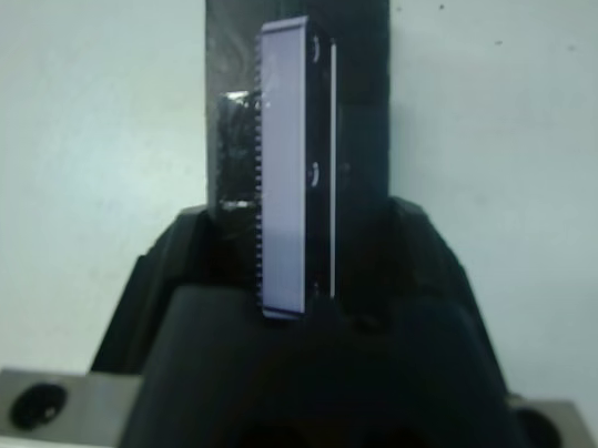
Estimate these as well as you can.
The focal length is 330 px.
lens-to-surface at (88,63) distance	16.3cm.
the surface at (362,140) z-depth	9.7cm.
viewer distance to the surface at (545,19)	16.2cm.
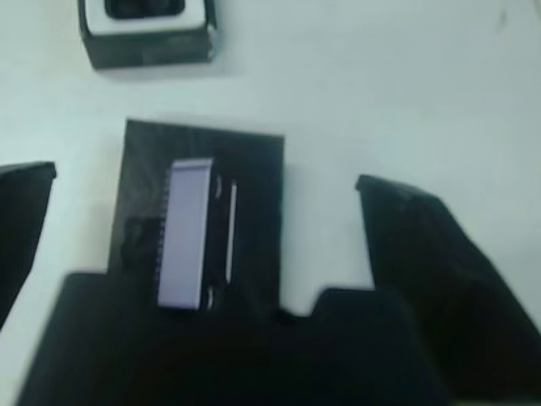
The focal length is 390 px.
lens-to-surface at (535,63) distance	20.2cm.
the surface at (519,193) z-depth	18.4cm.
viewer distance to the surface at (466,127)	18.6cm.
